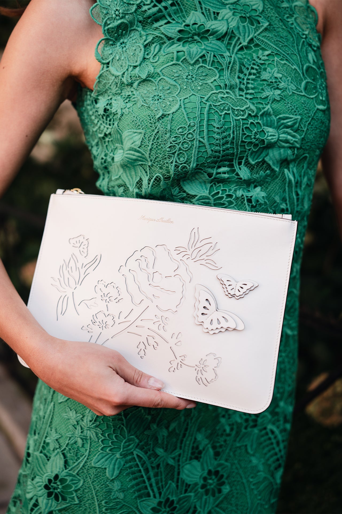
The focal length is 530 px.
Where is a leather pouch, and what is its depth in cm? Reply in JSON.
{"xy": [169, 290], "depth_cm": 55.3}
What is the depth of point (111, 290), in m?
0.570
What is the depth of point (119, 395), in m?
0.510
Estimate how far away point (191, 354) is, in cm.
54.8
